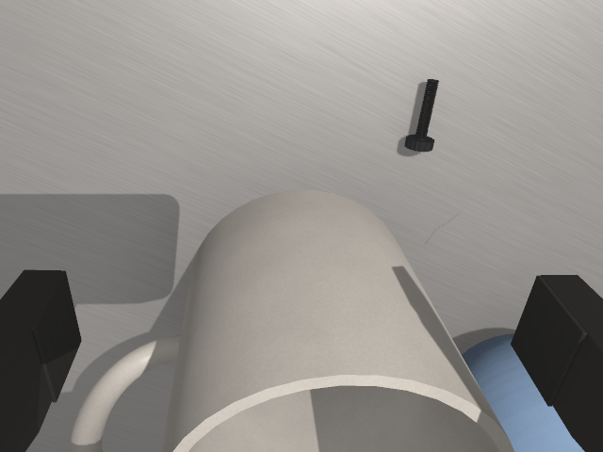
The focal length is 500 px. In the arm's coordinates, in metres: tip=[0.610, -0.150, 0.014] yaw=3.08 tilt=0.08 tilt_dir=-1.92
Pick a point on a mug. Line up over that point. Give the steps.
Mug: at (301, 329)
Where the gripper would land: (273, 158)
Error right in the picture ~ 0.003 m
Error up in the picture ~ -0.014 m
Picture right, in the arm's axes = (cos(yaw), sin(yaw)) = (cos(3.08), sin(3.08)) = (-0.998, 0.062)
Picture up, in the arm's axes = (-sin(yaw), cos(yaw)) = (-0.062, -0.998)
Move = error right * picture right + error up * picture up = 0.003 * (-0.998, 0.062) + (-0.014) * (-0.062, -0.998) = (-0.002, 0.014) m
Goal = tip + move = (0.610, -0.150) + (-0.002, 0.014) = (0.608, -0.136) m
Distance to move = sqrt((-0.002)**2 + 0.014**2) = 0.014 m
Lined up before the move (within 0.02 m)? 0.014 < 0.02, so yes
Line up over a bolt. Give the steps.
Bolt: at (424, 121)
Where the gripper would land: (273, 158)
Error right in the picture ~ 0.051 m
Error up in the picture ~ 0.015 m
Picture right, in the arm's axes = (cos(yaw), sin(yaw)) = (cos(3.08), sin(3.08)) = (-0.998, 0.062)
Picture up, in the arm's axes = (-sin(yaw), cos(yaw)) = (-0.062, -0.998)
Move = error right * picture right + error up * picture up = 0.051 * (-0.998, 0.062) + 0.015 * (-0.062, -0.998) = (-0.052, -0.012) m
Goal = tip + move = (0.610, -0.150) + (-0.052, -0.012) = (0.558, -0.162) m
Distance to move = sqrt((-0.052)**2 + (-0.012)**2) = 0.053 m
Lined up before the move (within 0.02 m)? 0.053 >= 0.02, so no
